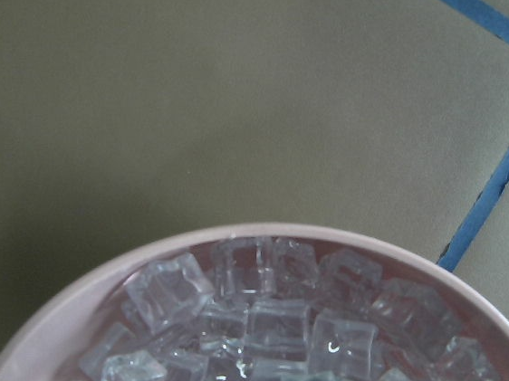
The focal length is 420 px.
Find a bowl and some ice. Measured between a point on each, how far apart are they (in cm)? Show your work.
Bowl: pixel (28, 377), depth ≈ 14.8 cm
Ice: pixel (168, 291), depth ≈ 16.5 cm
Difference in the image plane ≈ 5.3 cm
Depth difference = 16.5 - 14.8 = 1.7 cm
Total distance = √(difference in the image plane² + depth difference²) = √(5.3² + 1.7²) = 5.6 cm
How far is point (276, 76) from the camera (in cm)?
20.9
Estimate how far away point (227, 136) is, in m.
0.213
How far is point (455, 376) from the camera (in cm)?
16.4
